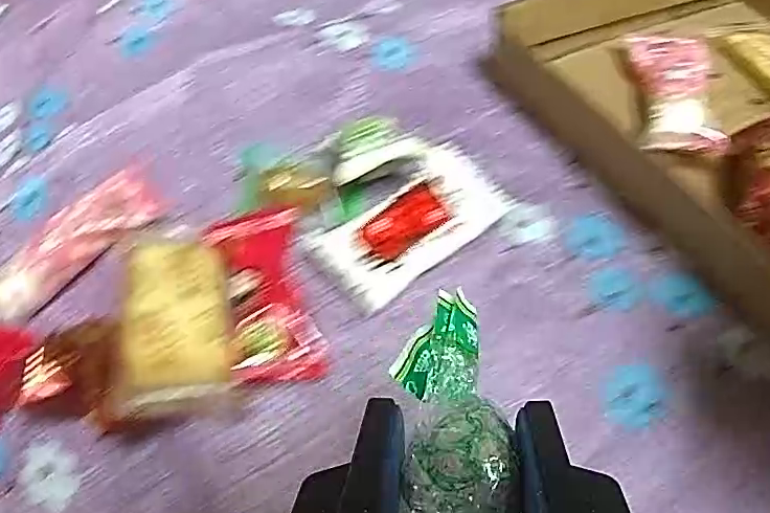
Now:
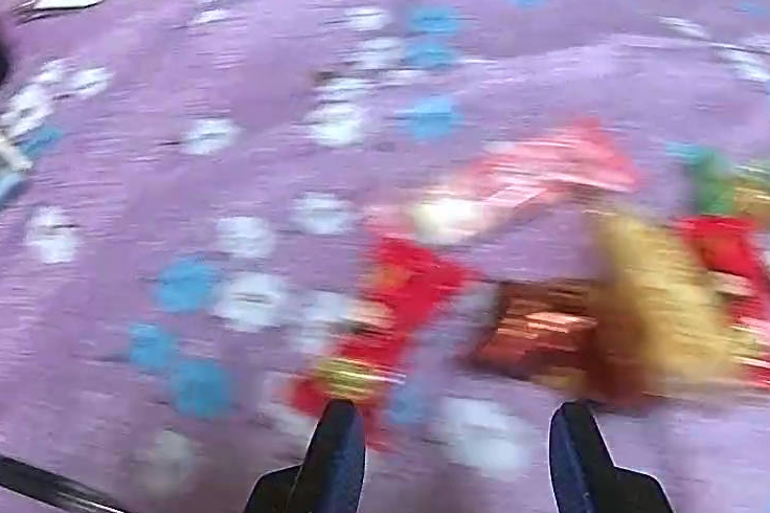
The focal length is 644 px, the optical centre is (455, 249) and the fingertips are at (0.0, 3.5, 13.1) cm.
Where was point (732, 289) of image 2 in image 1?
[243, 288]
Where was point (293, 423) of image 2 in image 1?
out of view
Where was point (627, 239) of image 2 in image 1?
[141, 268]
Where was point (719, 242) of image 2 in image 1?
[249, 241]
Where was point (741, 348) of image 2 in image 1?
[237, 349]
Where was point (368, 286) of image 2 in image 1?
out of view
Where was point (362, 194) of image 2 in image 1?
out of view
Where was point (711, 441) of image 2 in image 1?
[242, 443]
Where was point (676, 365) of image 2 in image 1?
[155, 384]
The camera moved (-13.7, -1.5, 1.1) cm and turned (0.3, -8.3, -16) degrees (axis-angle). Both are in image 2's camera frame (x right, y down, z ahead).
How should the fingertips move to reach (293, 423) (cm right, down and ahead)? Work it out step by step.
Match in image 1: out of view, so can't triangulate
Depth by eye: about 18.6 cm
Right of the camera: about -4.9 cm
Down from the camera: about 5.3 cm
Offset = (right, down, depth) - fingertips = (-4.9, 5.3, 18.6) - (0.0, 3.5, 13.1) = (-4.9, 1.8, 5.5) cm
Between the fingers? no
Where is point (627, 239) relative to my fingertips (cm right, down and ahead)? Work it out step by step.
Match in image 1: (141, 268)
Lens distortion: too large to triangulate
Depth by eye: about 21.4 cm
Right of the camera: about 5.9 cm
Down from the camera: about -0.3 cm
Offset = (right, down, depth) - fingertips = (5.9, -0.3, 21.4) - (0.0, 3.5, 13.1) = (5.9, -3.8, 8.3) cm
Between the fingers? no
